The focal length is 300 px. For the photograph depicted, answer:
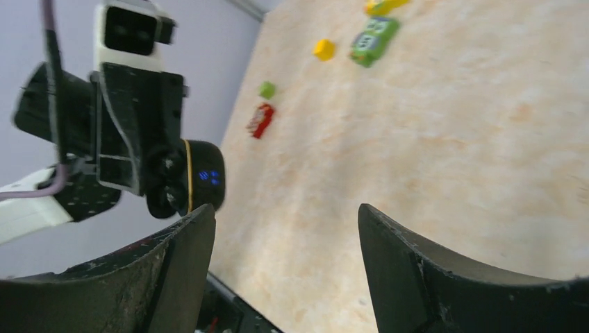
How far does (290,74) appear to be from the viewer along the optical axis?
61.9cm

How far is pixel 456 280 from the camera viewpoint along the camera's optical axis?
0.204ft

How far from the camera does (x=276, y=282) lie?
1.425 ft

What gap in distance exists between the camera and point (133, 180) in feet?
0.684

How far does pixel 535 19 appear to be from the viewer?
0.881ft

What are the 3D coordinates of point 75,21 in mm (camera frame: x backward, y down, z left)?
(-664, -329, 491)

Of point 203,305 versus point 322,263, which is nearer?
point 322,263

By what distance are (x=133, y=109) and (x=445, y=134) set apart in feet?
0.947

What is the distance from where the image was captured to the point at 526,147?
0.241m

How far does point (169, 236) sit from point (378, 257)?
7.5 centimetres

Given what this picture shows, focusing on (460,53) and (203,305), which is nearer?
(460,53)

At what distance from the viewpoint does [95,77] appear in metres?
0.248

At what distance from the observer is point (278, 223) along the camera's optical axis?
0.476 metres

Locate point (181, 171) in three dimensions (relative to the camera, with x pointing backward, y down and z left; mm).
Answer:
(-196, 2, 74)

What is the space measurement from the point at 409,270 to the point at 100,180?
247 mm

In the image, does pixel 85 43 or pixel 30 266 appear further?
pixel 85 43

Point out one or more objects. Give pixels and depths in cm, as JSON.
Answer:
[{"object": "charging case", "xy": [202, 182], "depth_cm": 19.7}]

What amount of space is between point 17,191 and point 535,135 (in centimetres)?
49.5
